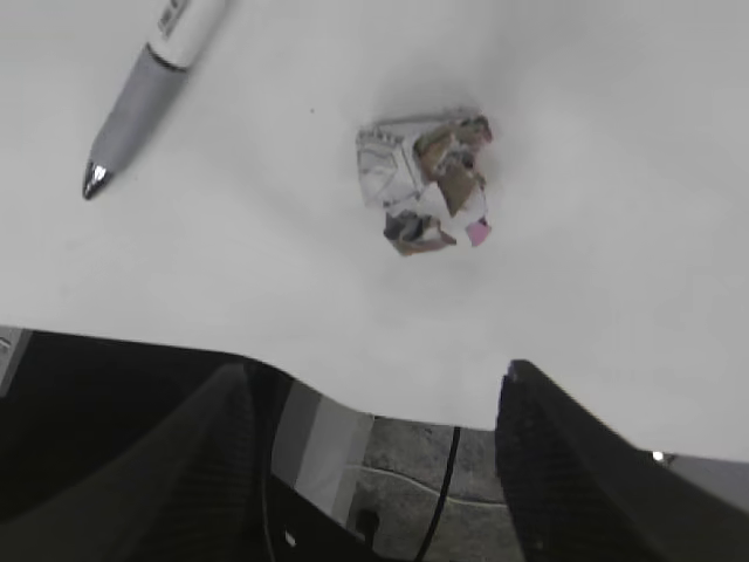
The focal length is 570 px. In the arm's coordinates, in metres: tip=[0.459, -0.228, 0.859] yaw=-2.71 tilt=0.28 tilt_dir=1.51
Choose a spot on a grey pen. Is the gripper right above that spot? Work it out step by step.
Grey pen: pixel (189, 22)
Where the gripper would land: (392, 235)
Offset right in the picture ~ -0.053 m
Offset up in the picture ~ 0.052 m
Picture right, in the arm's axes = (cos(yaw), sin(yaw)) = (cos(-2.71), sin(-2.71)) = (-0.908, -0.418)
Picture up, in the arm's axes = (-sin(yaw), cos(yaw)) = (0.418, -0.908)
Move = offset right * picture right + offset up * picture up = -0.053 * (-0.908, -0.418) + 0.052 * (0.418, -0.908) = (0.070, -0.025) m
Goal = tip + move = (0.459, -0.228) + (0.070, -0.025) = (0.529, -0.253) m
Length of the move = sqrt(0.070**2 + (-0.025)**2) = 0.074 m
Lined up (within 0.02 m)? 0.074 >= 0.02, so no
